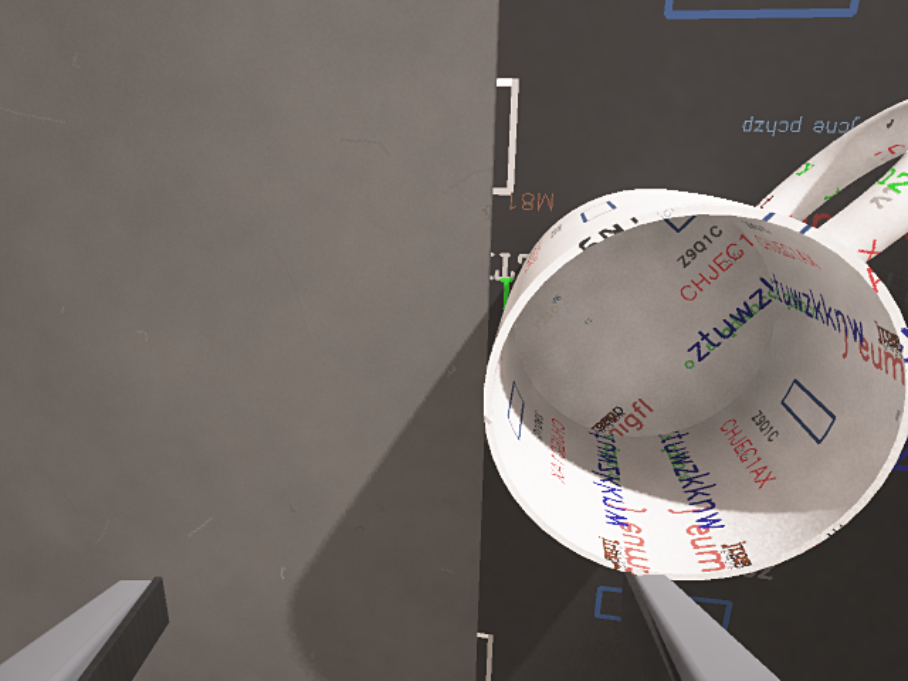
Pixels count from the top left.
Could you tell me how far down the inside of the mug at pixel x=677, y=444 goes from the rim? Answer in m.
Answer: 0.057 m
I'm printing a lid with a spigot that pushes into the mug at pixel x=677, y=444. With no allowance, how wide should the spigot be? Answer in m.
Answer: 0.073 m
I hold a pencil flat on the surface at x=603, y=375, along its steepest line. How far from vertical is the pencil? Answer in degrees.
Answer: 90 degrees
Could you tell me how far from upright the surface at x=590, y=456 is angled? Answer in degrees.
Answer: 2 degrees
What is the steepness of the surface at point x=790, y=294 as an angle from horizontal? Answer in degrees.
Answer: 87 degrees
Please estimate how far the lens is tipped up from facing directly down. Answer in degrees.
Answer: 20 degrees
